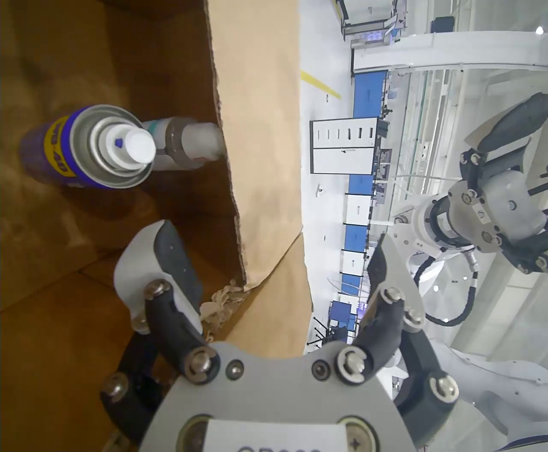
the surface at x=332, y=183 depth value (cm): 466.2
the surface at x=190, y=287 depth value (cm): 9.3
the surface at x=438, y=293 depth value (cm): 683.9
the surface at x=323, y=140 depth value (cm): 281.0
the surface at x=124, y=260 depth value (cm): 7.7
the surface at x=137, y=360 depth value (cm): 6.7
